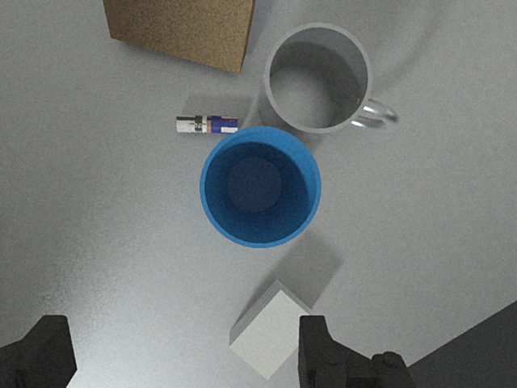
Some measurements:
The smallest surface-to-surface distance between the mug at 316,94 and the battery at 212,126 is 0.7 inches.
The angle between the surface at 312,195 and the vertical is 8°.
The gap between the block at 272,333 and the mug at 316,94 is 4.7 inches.
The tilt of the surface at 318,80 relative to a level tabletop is 0°.
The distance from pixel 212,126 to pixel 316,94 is 3.7 inches.
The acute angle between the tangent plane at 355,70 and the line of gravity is 0°.
